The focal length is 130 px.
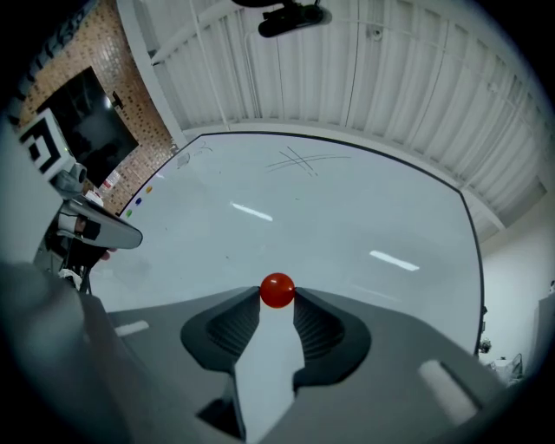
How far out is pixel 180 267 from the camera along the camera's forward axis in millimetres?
258

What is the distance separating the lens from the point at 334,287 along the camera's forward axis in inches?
8.33

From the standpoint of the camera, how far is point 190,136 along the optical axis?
2.53 metres

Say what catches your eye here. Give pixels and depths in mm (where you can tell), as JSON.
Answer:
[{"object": "white slatted ceiling", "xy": [364, 79]}, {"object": "red magnet", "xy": [276, 290], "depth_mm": 101}, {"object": "whiteboard", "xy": [364, 209], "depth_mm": 294}]

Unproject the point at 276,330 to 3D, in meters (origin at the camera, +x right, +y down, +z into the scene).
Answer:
(-0.004, 0.187, 0.182)

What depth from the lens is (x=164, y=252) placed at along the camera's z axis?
0.924ft

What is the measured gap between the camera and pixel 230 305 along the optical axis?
0.227ft

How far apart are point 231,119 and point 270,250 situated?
2.84 metres

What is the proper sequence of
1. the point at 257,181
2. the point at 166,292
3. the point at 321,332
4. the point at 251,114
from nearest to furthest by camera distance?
the point at 321,332
the point at 166,292
the point at 257,181
the point at 251,114

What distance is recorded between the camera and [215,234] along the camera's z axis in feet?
0.98

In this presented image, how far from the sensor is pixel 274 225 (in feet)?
0.97

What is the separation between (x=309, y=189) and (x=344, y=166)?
17.2 centimetres

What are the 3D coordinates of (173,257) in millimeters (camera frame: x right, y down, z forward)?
(-263, 96, 272)

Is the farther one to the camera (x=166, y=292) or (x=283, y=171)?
(x=283, y=171)

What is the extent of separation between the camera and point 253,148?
19.77 inches

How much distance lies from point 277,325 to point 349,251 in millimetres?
197

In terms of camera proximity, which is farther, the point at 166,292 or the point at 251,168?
the point at 251,168

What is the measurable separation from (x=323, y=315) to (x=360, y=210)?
11.80 inches
